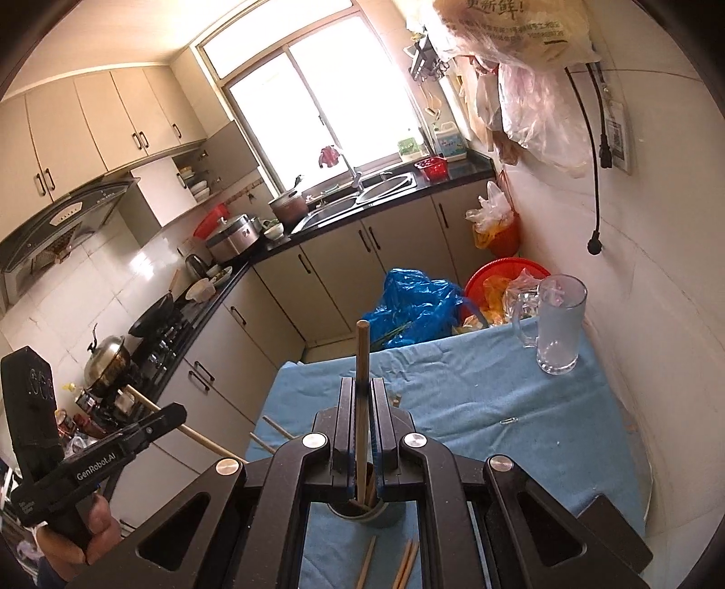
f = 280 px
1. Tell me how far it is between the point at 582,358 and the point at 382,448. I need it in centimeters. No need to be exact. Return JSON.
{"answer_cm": 48}
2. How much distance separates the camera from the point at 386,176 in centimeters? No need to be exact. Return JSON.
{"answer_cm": 158}
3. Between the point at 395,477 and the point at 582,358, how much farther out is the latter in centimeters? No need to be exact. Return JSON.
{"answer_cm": 29}
